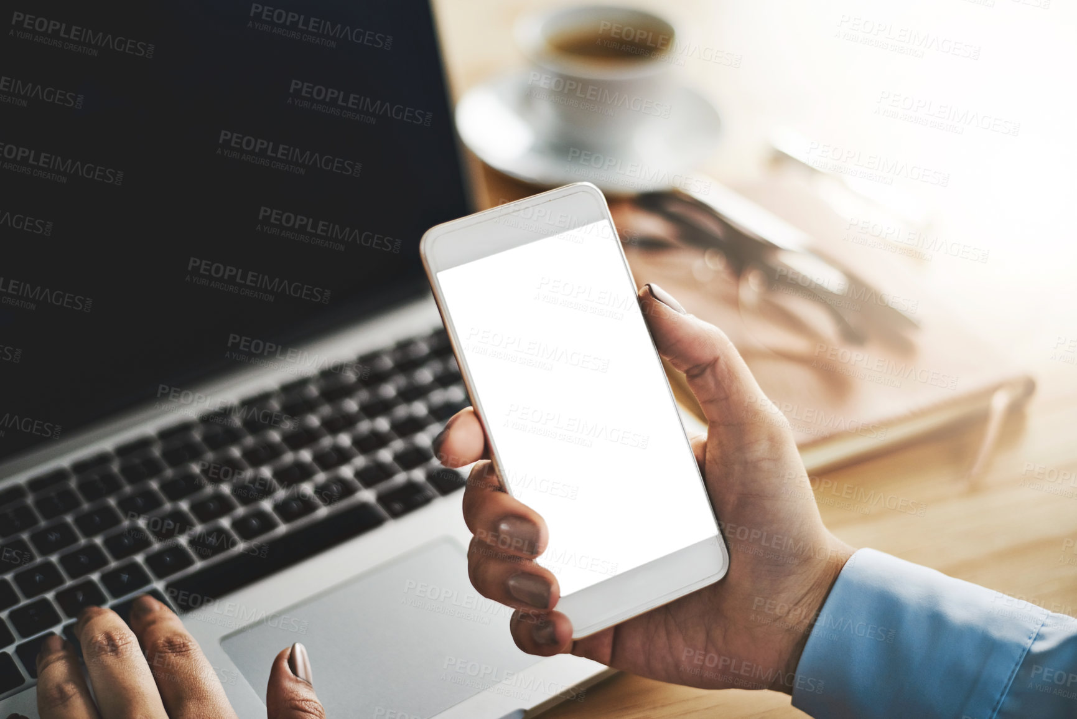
* **the white smartphone located at <575, 402>_width:** 7 cm
* **the white saucer len:** 13 cm
* **length of the white smartphone located at <575, 402>:** 15 cm
* **which farther the eyeglasses vs the spacebar key located at <272, 556>:** the eyeglasses
* **the eyeglasses measured length:** 14 cm
* **the eyeglasses located at <773, 278> ↔ the white smartphone located at <575, 402> distance:** 16 cm
* **the spacebar key located at <272, 556> tip-to-tip length:** 8 cm
